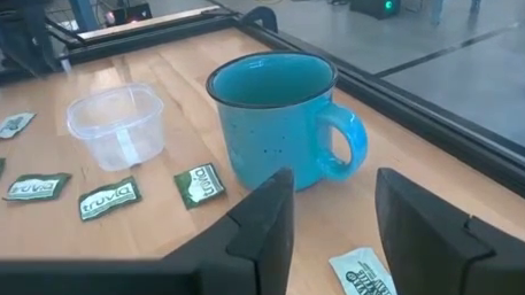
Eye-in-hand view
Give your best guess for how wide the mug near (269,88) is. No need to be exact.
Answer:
Approx. 0.10 m.
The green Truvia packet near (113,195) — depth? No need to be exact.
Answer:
Approx. 0.34 m.
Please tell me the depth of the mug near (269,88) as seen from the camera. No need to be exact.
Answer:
Approx. 0.37 m.
